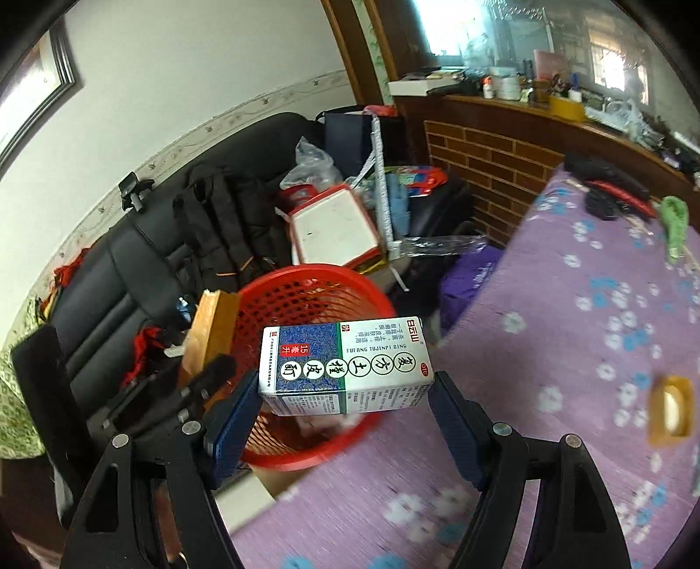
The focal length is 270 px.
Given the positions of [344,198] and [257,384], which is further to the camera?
[344,198]

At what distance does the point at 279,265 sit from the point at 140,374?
0.739 m

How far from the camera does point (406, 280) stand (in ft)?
2.364

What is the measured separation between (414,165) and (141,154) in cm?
114.1

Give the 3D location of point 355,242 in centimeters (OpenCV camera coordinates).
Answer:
(2.7, -15.3, 67.9)

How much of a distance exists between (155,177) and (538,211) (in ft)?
4.227

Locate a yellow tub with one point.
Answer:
[670,412]

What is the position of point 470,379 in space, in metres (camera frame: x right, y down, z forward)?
(0.104, 0.064, 0.200)

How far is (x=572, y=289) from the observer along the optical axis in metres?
0.216

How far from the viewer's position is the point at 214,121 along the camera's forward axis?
88.6 centimetres

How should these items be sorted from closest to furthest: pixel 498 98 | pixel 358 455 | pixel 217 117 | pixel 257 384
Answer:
pixel 257 384
pixel 358 455
pixel 498 98
pixel 217 117

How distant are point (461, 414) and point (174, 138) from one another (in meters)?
1.303

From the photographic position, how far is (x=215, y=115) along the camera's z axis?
874 mm

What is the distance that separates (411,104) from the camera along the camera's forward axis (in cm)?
81.0

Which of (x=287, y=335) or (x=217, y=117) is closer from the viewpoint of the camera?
(x=287, y=335)

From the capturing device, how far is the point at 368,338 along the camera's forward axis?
12.0 cm

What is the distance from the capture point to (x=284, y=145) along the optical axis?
3.034 feet

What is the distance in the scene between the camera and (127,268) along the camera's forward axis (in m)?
0.749

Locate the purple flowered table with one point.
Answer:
[591,350]

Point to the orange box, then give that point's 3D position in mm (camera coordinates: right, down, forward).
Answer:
(215,328), at (-93, 19, 175)
